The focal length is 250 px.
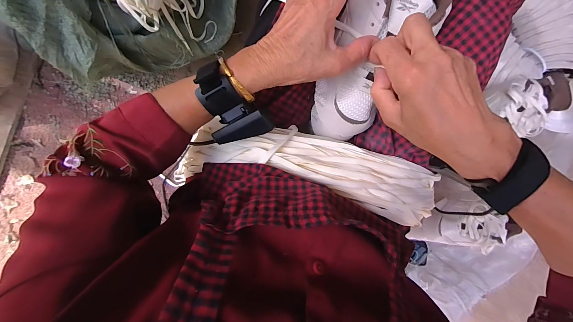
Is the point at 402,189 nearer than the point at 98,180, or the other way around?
the point at 98,180

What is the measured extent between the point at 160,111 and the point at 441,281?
852 millimetres

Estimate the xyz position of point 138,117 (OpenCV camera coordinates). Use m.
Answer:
(-0.146, -0.042, 0.246)

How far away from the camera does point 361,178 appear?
317mm

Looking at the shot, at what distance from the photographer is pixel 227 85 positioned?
0.245 metres

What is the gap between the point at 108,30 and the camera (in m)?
0.475

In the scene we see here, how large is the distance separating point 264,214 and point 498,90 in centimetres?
64.8

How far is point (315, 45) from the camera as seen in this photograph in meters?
0.237

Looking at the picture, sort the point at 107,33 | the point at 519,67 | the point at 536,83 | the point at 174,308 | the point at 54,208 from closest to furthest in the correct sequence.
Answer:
1. the point at 174,308
2. the point at 54,208
3. the point at 107,33
4. the point at 536,83
5. the point at 519,67

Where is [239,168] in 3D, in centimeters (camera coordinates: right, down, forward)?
(-6.0, 0.9, 31.7)

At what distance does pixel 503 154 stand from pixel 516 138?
0.022m

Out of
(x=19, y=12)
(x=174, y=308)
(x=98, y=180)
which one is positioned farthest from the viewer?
(x=19, y=12)

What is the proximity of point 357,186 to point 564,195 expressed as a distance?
17.4 centimetres

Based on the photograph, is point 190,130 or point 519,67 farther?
point 519,67

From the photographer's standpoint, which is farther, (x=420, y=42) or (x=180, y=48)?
(x=180, y=48)

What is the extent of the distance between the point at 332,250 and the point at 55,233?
0.741ft

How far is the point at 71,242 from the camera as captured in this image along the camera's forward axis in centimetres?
19.1

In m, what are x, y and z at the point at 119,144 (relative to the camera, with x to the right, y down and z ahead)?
(-0.157, -0.015, 0.236)

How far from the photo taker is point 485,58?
284 mm

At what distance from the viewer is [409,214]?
0.321 metres

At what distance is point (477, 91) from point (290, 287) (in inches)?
8.91

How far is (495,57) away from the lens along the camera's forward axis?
290mm

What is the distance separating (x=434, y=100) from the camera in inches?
8.41
